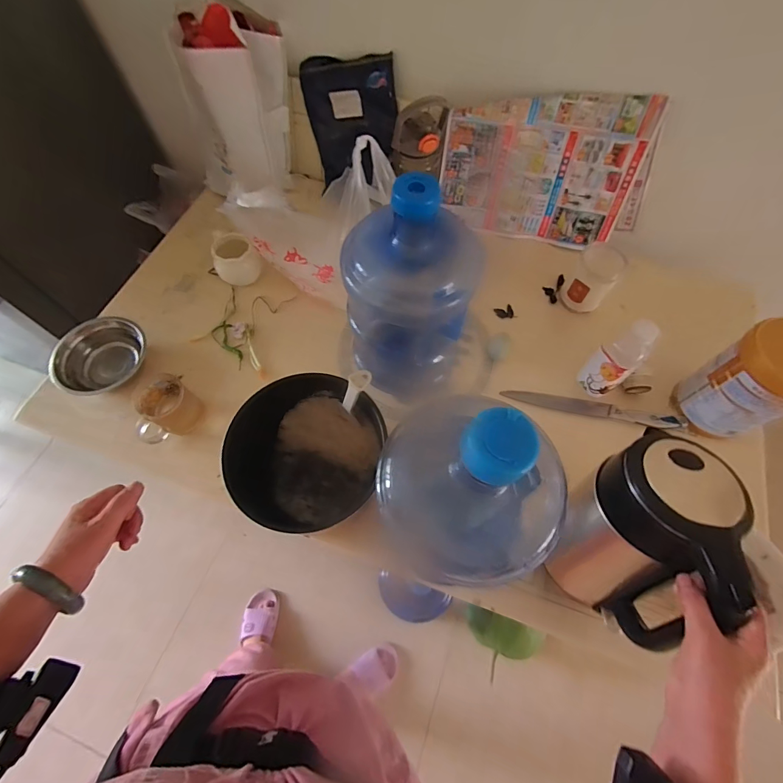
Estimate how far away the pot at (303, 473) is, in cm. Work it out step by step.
Opposite edges: (220, 453), (380, 452)
Physical span ≈ 25.8 cm
Span in the image = √((380 - 220)² + (453 - 452)²) = 160 px
Focal length ≈ 390 px
Depth = focal length · physical span / span in the image = 390 · 25.8 / 160 = 62.9 cm
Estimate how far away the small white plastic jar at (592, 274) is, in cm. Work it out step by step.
Opposite edges: (610, 245), (572, 311)
Physical span ≈ 15.4 cm
Span in the image = √((610 - 572)² + (311 - 245)²) = 76 px
Depth = focal length · physical span / span in the image = 390 · 15.4 / 76 = 79.0 cm
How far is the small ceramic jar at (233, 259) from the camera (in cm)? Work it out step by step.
Opposite edges: (236, 232), (236, 286)
Physical span ≈ 11.6 cm
Span in the image = 286 - 232 = 54 px
Depth = focal length · physical span / span in the image = 390 · 11.6 / 54 = 83.8 cm
